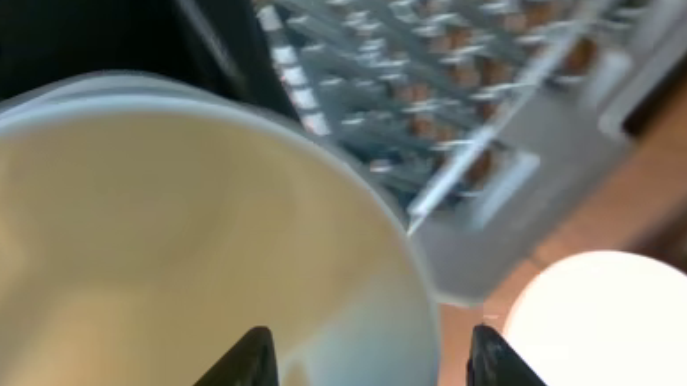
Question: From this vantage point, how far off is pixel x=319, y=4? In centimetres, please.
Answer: It's about 60.5 centimetres away.

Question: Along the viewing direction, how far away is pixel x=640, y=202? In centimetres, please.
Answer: It's 32.2 centimetres away.

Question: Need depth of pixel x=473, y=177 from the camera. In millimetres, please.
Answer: That's 322 millimetres.

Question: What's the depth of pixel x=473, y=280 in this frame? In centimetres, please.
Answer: It's about 37.6 centimetres away.

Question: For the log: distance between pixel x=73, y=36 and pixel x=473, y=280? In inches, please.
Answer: Close to 11.6 inches.

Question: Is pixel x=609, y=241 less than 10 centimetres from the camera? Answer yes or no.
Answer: No.

